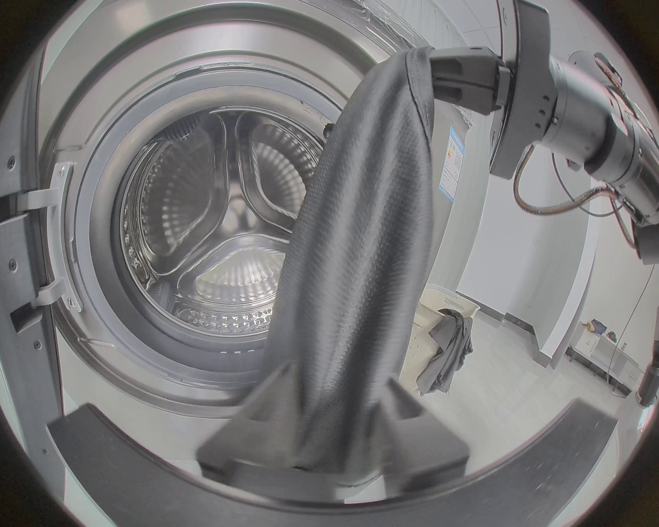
Hey, which is nearer the camera, the spot at pixel 489,311 or the spot at pixel 465,323? The spot at pixel 465,323
Compute the depth of the grey garment near 449,346 in camera coordinates. Say it as you would aloud. Seventeen inches
Could you tell me how far apart the spot at pixel 430,323 and the grey garment near 449,346 really are? Say it as you would aloud. Four inches
Given the spot at pixel 211,346 and the spot at pixel 194,361, return the one closer to the camera. The spot at pixel 194,361
Which one is more distant from the lens: the spot at pixel 481,256 or the spot at pixel 430,323? The spot at pixel 481,256
What's the range from the camera to the spot at pixel 217,179? Say it as you would aloud. Thirteen inches
